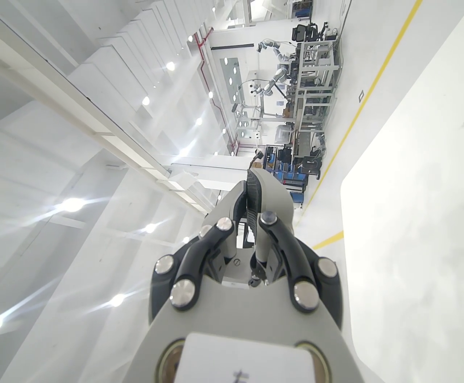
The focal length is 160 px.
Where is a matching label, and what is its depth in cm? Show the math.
Pixel: (250, 357)
Edges: (180, 358), (312, 358)
Size in the image = 312 - 180 = 132 px
Real size ≈ 3.7 cm
Depth = focal length * real size / size in the image = 160 * 3.7 / 132 = 4.5 cm
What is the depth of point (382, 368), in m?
0.358
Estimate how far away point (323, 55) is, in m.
3.686
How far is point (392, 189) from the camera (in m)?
0.406
